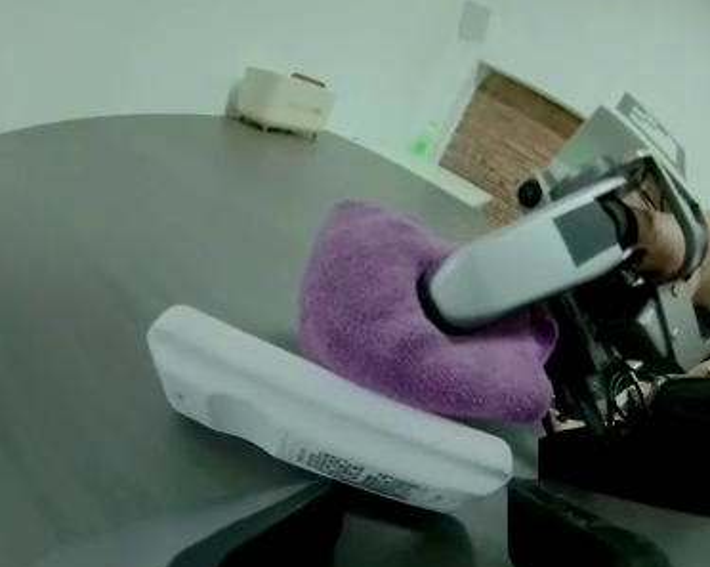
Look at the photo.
Comparing the point at 535,317 with the remote control seen at 317,413, the nearer to the camera is the remote control seen at 317,413.
The segment joining the cloth seen at 401,321 and the remote control seen at 317,413 has a length of four centimetres.
The point at 556,293 lies at a distance from the point at 535,317 of about two centimetres.
The cloth seen at 401,321 has a depth from the camera of ten centimetres.
In terms of distance to the camera, between the point at 575,147 and the point at 457,275 the larger belongs to the point at 575,147.
